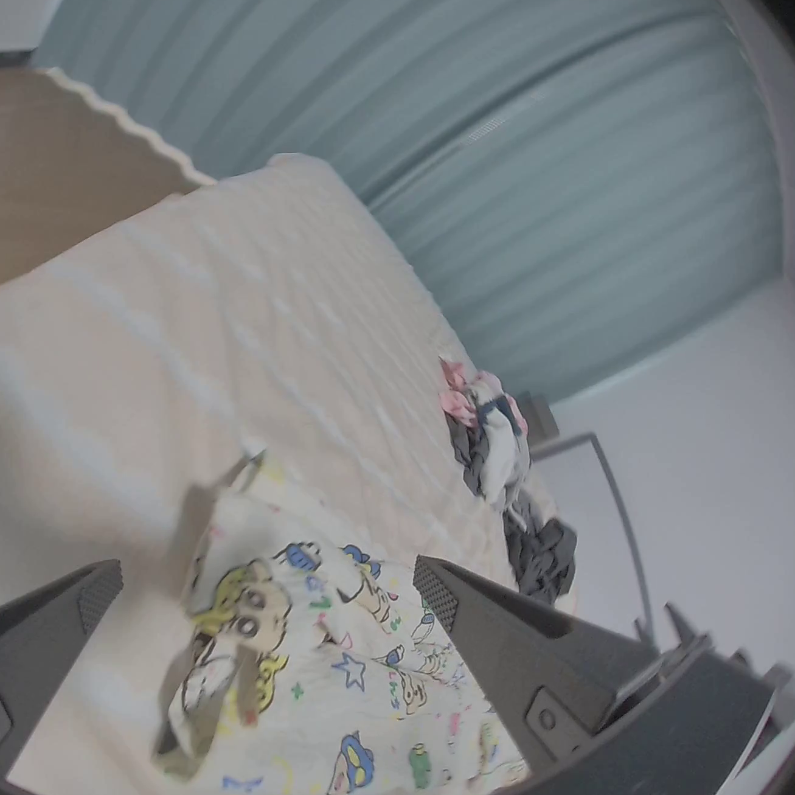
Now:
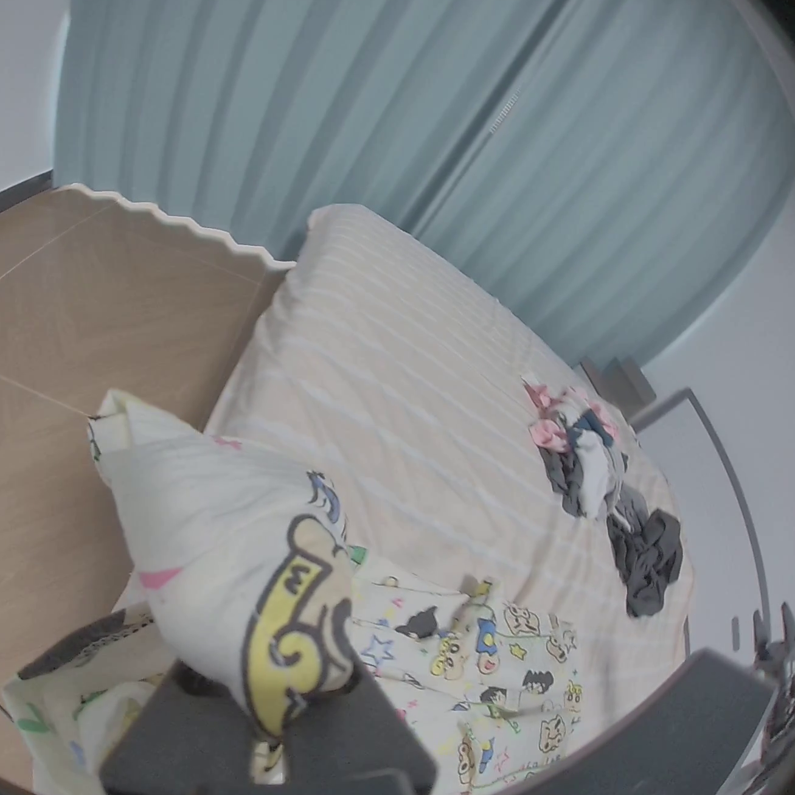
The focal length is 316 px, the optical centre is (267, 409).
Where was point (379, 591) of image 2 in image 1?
[220, 449]
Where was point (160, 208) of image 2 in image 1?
[128, 113]
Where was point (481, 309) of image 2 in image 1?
[414, 289]
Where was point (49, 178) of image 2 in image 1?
[29, 56]
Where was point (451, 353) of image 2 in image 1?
[374, 292]
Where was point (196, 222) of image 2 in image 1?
[160, 136]
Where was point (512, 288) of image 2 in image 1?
[450, 292]
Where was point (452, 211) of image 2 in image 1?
[413, 201]
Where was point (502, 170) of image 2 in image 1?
[472, 178]
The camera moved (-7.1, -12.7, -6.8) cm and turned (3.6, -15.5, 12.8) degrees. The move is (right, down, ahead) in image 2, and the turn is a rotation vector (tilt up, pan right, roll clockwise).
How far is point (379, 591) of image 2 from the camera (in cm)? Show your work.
Same point in image 1: (220, 449)
Lens distortion: too large to triangulate
Depth ≈ 24.9 cm
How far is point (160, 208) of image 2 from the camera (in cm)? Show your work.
Same point in image 1: (128, 113)
Lens distortion: too large to triangulate
Depth ≈ 130.0 cm
